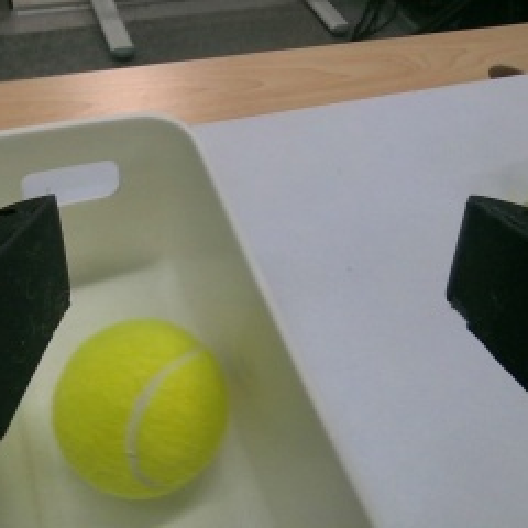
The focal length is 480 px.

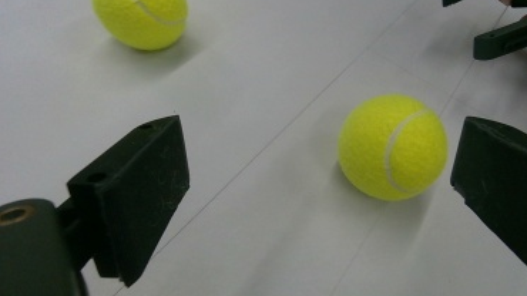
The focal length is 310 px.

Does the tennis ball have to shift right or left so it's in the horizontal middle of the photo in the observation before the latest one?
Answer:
right
